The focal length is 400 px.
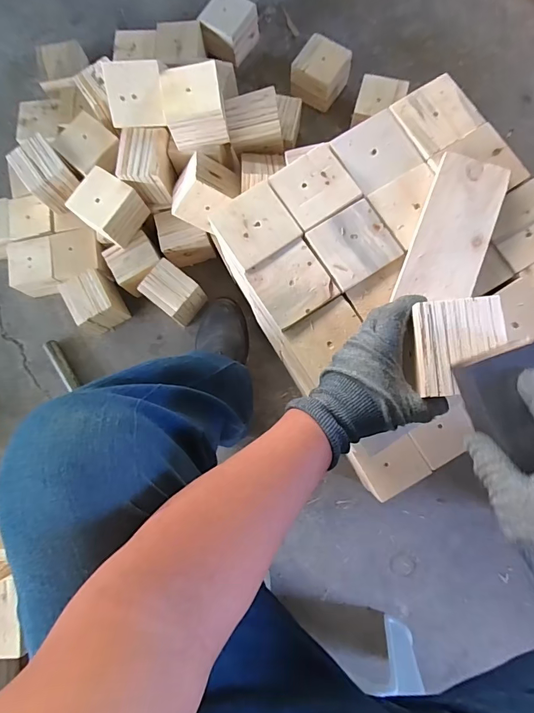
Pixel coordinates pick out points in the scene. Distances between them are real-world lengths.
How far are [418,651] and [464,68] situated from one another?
1.133m

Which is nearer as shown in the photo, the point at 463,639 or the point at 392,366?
the point at 392,366

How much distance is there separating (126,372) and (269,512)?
22.4 cm

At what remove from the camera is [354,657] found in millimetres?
702

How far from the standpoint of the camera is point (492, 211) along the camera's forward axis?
483 mm

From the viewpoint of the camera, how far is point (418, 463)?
0.612 meters

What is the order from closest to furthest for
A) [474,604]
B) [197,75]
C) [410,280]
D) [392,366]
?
1. [392,366]
2. [410,280]
3. [197,75]
4. [474,604]

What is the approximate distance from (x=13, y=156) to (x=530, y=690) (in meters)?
1.049

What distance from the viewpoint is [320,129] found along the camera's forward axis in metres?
0.876

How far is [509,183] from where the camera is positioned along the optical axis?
497 millimetres

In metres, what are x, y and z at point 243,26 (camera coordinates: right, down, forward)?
(-0.051, -0.714, 0.864)

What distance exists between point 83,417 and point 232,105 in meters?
0.625

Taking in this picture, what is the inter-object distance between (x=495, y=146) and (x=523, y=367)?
0.339 m

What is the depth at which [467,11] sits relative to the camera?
2.840 feet

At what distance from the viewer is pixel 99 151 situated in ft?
2.449

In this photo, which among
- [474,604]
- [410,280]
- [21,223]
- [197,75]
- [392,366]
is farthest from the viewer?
[21,223]

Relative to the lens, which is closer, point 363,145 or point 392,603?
point 363,145

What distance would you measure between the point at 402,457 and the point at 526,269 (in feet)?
1.012

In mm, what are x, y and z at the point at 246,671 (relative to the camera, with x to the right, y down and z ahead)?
(-16, 251, 318)

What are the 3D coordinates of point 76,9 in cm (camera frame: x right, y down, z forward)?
(-47.3, -86.3, 99.2)

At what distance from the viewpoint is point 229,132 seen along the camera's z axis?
70.0cm

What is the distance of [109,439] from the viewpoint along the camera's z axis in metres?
0.298
